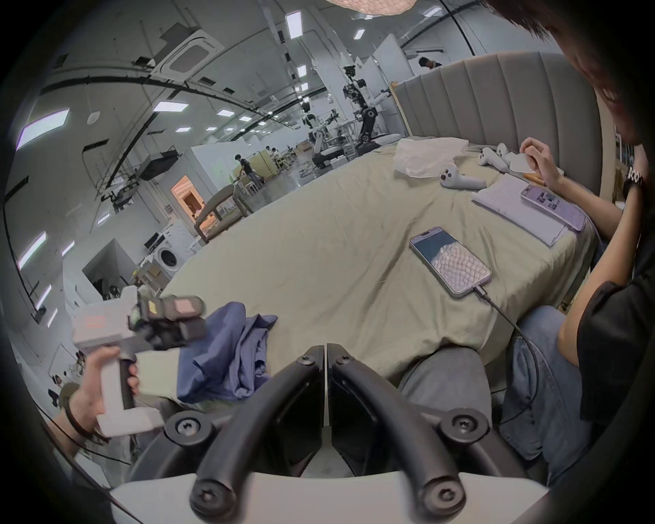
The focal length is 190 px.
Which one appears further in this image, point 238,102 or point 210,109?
point 238,102

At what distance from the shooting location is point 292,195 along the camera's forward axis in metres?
1.062

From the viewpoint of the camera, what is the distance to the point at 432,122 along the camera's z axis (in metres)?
0.722

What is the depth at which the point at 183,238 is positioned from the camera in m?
2.711

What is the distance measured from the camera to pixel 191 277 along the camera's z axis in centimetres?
84.8

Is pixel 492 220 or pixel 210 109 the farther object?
pixel 210 109

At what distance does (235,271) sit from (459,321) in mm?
627

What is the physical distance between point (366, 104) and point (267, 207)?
225.3cm

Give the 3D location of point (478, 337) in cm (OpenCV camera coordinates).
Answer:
(18.0, 8.9, 17.5)

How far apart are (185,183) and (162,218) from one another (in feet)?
5.789

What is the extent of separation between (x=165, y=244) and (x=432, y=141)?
351.5 centimetres

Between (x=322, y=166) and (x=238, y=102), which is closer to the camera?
(x=322, y=166)

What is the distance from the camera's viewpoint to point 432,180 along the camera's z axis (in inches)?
18.81

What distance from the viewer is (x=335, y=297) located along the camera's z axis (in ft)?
1.063

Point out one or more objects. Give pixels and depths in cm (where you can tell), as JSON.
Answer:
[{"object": "seated person", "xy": [553, 373]}, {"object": "blue short-sleeved shirt", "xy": [226, 354]}, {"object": "green bed sheet", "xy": [336, 254], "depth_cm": 41.9}]

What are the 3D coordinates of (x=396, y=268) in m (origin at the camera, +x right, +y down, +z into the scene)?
(0.115, 0.010, 0.311)

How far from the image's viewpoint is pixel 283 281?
43.1 centimetres

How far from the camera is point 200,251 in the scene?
1280 millimetres
